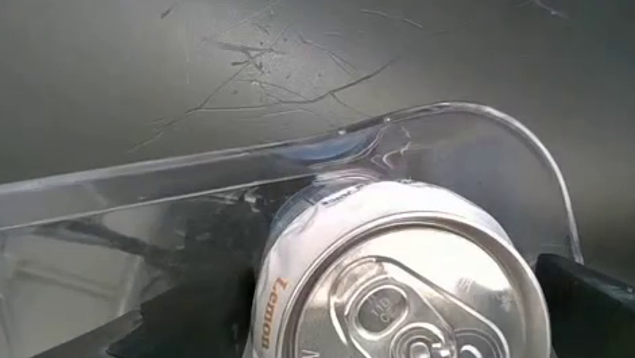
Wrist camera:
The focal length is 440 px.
**The point at x=80, y=19 — depth in cm?**
19.6 centimetres.

**How far is it from the point at x=80, y=19 over to the light-blue can at x=402, y=326 in cm?**
18.9 centimetres.

**Looking at this photo, what's the depth of the light-blue can at x=402, y=326 in cm?**
8.0 centimetres.

